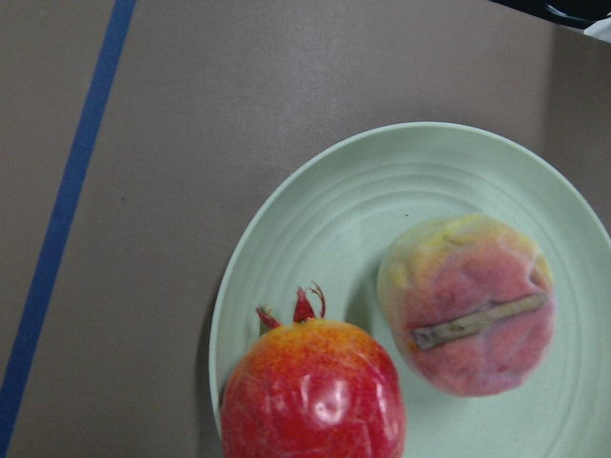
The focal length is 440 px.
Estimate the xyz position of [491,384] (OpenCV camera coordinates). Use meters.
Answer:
(0.077, 0.065, 0.183)

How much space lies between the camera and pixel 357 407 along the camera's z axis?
0.534ft

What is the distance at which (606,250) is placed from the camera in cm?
24.3

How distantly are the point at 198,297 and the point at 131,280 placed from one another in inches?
1.32

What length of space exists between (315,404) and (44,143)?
0.179m

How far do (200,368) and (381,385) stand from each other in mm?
97

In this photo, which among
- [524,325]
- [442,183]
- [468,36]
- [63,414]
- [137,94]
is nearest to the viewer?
[524,325]

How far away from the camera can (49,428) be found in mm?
206

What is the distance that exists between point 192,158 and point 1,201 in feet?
0.302

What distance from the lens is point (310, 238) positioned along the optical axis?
0.229m

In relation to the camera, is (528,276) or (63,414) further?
(63,414)

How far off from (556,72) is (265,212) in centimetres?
21.7

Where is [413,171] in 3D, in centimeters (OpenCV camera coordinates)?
(6.0, -3.1, 24.3)

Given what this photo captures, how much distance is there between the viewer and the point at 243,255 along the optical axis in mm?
204

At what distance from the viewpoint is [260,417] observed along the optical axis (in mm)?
164

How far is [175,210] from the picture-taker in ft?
0.741

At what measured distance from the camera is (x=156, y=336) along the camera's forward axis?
218mm

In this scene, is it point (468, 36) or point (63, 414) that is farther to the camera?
point (468, 36)

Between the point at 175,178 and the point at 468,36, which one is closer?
the point at 175,178

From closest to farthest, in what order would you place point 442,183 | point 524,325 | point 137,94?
point 524,325, point 137,94, point 442,183

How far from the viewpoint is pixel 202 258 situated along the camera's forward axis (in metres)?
0.226

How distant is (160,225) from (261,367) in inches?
3.73

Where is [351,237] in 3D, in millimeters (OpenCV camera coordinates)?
(25, 5, 238)
